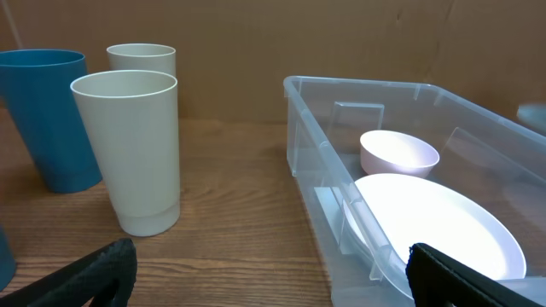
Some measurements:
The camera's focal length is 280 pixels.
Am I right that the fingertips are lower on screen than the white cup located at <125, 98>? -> yes
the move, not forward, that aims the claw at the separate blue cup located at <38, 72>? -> 23.8 cm to the left / 2.5 cm up
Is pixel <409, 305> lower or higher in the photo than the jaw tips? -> lower
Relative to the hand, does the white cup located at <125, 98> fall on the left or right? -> left
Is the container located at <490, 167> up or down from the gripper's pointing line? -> down
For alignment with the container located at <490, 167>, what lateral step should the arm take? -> 29.5 cm to the right
